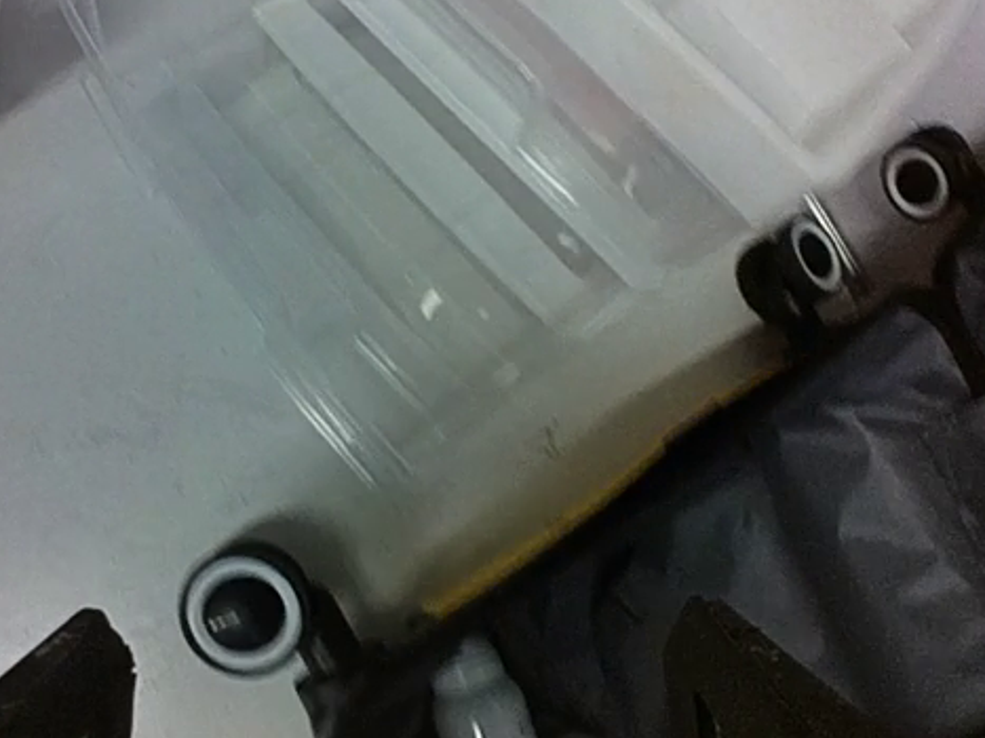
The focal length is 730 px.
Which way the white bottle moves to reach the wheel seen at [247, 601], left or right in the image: left.
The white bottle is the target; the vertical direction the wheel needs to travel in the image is down.
